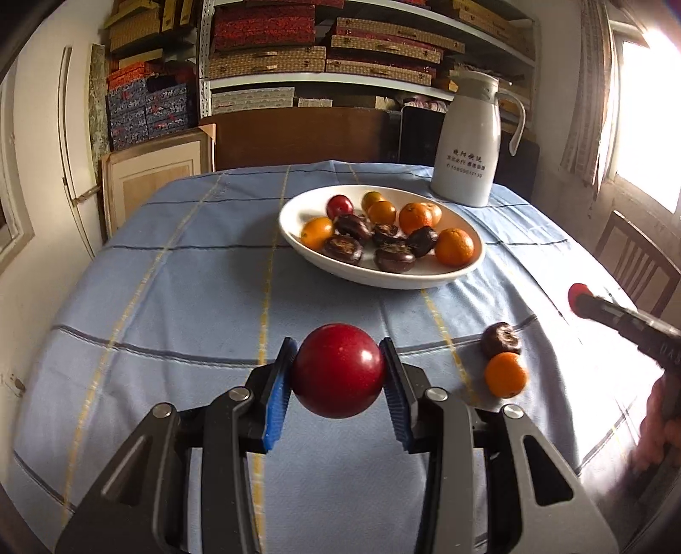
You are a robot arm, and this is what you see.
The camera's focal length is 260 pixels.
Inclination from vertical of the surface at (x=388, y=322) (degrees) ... 90
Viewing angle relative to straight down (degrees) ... 52
